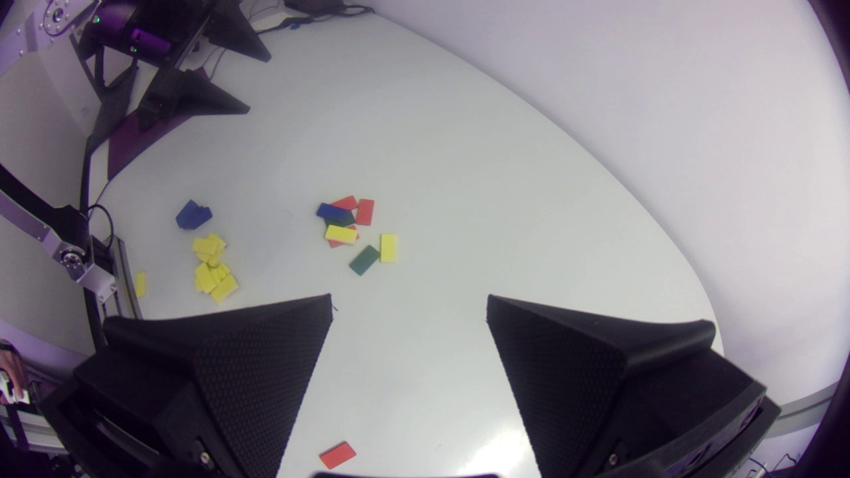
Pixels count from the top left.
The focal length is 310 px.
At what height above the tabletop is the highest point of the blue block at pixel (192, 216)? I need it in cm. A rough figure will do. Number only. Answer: 3
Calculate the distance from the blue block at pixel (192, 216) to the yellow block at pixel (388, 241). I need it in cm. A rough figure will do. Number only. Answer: 32
